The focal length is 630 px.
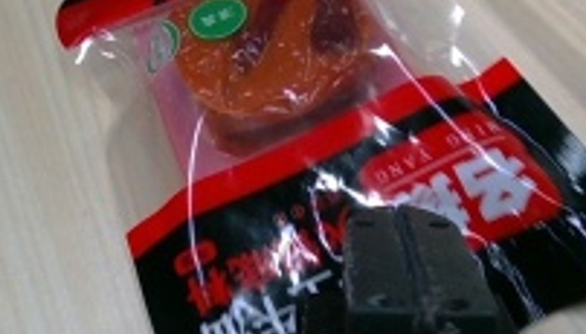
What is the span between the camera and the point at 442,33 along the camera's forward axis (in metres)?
0.200

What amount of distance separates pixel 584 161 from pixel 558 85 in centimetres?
3.0

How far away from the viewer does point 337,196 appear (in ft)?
0.529

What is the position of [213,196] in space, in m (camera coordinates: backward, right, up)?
(-0.168, -0.021, -0.008)

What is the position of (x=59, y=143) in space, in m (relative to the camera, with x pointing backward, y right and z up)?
(-0.201, -0.072, 0.007)

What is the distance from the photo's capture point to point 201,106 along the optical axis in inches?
7.23

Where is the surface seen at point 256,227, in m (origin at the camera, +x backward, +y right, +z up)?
(-0.162, -0.009, -0.016)

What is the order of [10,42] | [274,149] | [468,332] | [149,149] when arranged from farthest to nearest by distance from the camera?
[10,42]
[149,149]
[274,149]
[468,332]

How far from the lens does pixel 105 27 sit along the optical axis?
20.8 cm

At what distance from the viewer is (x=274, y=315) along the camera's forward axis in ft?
0.476

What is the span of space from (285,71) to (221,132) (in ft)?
0.083

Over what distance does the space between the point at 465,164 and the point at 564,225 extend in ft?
0.095

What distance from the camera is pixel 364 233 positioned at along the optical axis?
0.099 m

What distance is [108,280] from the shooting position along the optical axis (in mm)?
172

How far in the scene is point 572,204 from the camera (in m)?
0.155

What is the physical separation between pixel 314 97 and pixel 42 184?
87mm

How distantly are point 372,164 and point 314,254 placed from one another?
29mm

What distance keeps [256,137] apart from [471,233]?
63mm

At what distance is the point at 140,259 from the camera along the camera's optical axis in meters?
0.170

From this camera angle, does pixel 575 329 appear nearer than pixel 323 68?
Yes

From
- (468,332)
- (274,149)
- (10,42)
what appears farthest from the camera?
(10,42)

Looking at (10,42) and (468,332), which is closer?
(468,332)

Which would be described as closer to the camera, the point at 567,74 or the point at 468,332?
the point at 468,332
